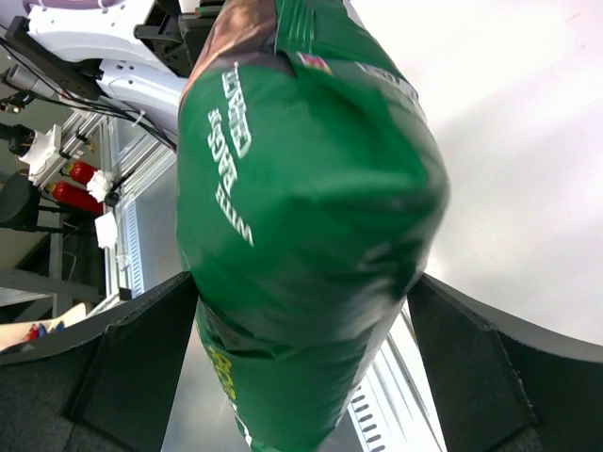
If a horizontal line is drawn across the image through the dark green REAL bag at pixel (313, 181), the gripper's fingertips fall below it.
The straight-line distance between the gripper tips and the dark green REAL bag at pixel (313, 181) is 0.071 metres.
